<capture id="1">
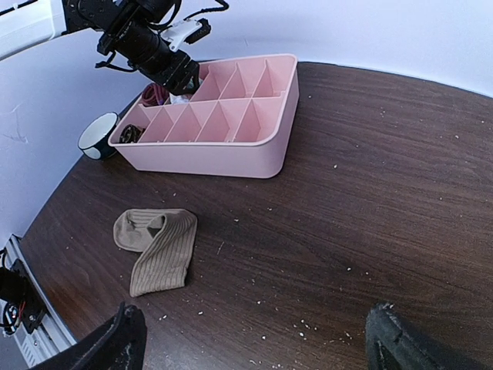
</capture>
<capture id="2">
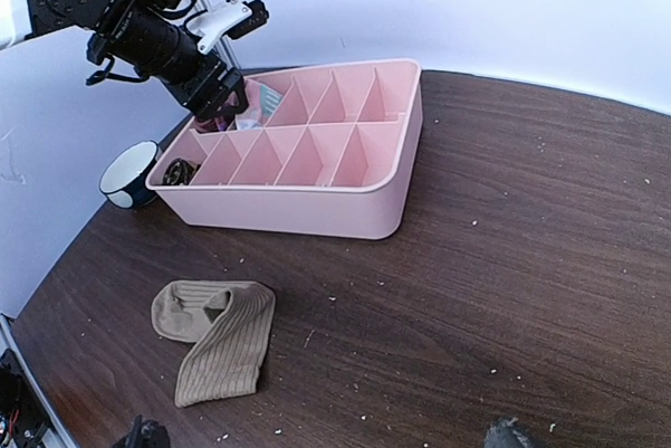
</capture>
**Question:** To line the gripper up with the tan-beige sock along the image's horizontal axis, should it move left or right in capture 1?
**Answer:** left

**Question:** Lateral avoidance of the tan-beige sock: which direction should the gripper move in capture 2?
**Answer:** right

